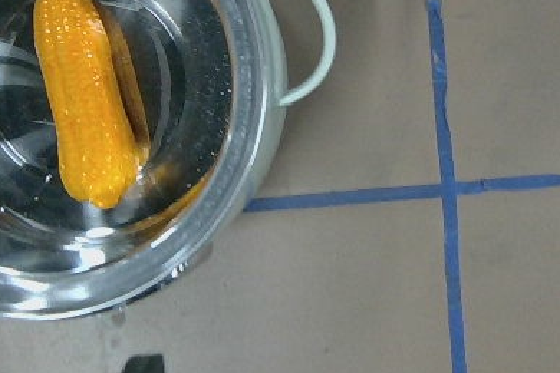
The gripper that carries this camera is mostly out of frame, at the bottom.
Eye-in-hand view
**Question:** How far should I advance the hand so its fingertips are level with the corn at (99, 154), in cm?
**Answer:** 22.1 cm along the approach axis.

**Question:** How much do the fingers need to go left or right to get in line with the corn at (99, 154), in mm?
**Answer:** For the corn at (99, 154): 135 mm left.

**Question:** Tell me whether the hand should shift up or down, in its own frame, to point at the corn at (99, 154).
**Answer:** You'd move up.

